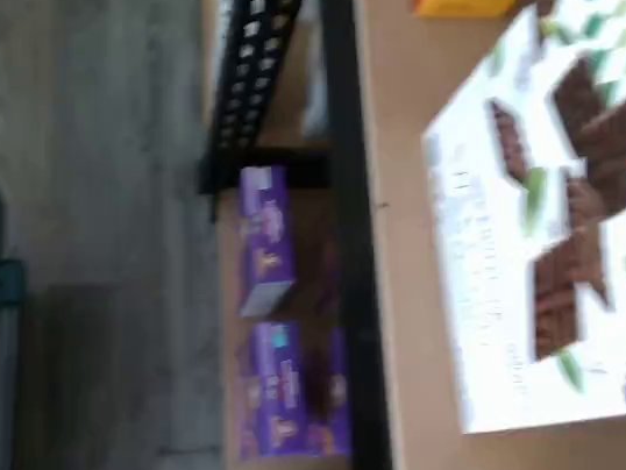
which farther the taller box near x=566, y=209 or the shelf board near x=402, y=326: The shelf board
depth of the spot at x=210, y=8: 114.5 cm
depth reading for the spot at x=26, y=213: 101.3 cm
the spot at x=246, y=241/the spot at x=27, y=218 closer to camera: The spot at x=246, y=241
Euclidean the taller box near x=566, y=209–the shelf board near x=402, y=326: 10.9 cm
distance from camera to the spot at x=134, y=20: 116.1 cm
